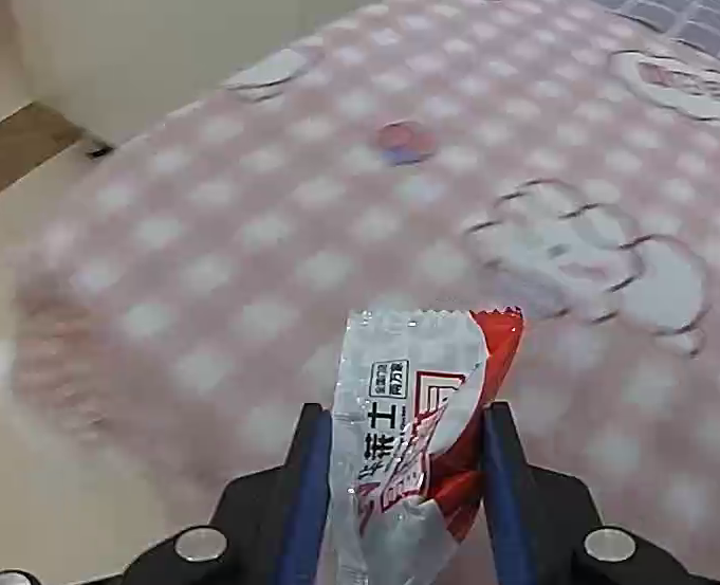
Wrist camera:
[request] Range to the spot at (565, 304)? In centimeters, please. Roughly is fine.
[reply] Close to 19 centimeters.
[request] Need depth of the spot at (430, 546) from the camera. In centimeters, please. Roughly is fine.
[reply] The spot at (430, 546) sits about 11 centimeters away.
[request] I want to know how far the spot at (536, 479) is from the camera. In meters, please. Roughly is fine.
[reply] Maybe 0.09 meters.
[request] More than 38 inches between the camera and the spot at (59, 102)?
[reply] yep
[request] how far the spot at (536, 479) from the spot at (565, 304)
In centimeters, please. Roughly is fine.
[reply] Straight line: 11 centimeters.
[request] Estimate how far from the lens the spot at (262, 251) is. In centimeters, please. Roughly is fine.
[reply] Estimated at 19 centimeters.
